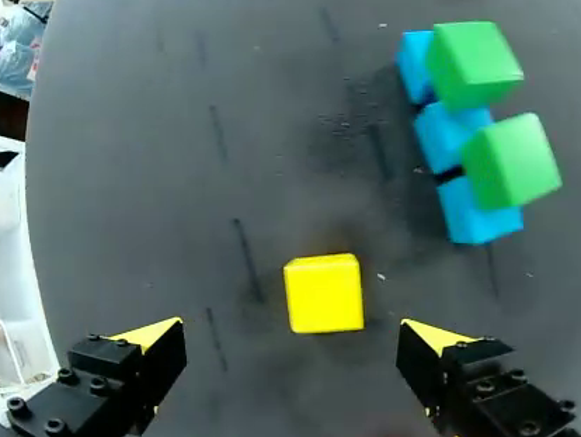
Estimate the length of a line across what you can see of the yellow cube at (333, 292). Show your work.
Actual size ≈ 3.3 cm
Endpoints: (286, 297), (363, 290)
Apparent size = √((363 - 286)² + (297 - 290)²) = 77 px
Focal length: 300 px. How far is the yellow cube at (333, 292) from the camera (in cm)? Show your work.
Depth = focal length × actual size / apparent size = 300 × 3.3 / 77 = 12.9 cm
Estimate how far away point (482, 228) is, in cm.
10.9
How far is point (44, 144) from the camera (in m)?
0.197
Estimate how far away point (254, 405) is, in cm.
15.5
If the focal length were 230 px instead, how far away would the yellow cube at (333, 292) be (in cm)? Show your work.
Depth = focal length × actual size / apparent size = 230 × 3.3 / 77 = 9.9 cm
